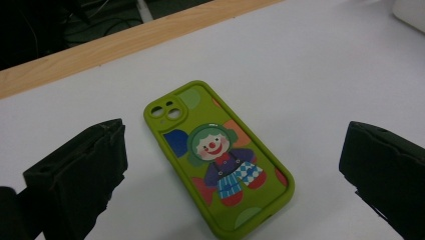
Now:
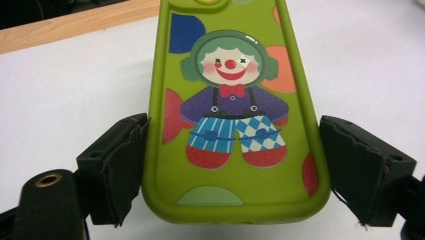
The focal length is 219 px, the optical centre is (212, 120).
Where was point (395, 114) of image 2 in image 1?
hidden
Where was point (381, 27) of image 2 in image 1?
[363, 45]
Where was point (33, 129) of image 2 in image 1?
hidden
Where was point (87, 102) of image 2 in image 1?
hidden
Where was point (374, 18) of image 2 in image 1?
[355, 36]
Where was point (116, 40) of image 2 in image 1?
[113, 75]
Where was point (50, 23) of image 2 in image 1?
[47, 60]
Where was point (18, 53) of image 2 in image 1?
[20, 96]
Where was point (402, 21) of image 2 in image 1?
[381, 37]
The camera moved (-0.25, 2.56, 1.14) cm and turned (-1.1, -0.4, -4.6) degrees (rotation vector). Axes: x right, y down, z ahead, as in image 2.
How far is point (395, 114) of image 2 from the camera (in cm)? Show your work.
Match in image 1: hidden, so can't triangulate
Estimated depth ≈ 18.6 cm
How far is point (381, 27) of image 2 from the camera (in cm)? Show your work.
Match in image 1: (363, 45)
Lens distortion: small
Corrected for the turn = (363, 45) rotated by (1.1, 0.4, 4.6) degrees = (372, 52)
Shift in y = 52 − 27 = 25 px
Pixels from centre = 52 − 120 = -68 px
Depth = (focal length × move down − pixels from centre × move ahead) ÷ shift = (219 × 2.56 − (-68) × 1.14) ÷ 25 = (560.64 − (-77.52)) ÷ 25 = 638.16 ÷ 25 = 25.5 cm
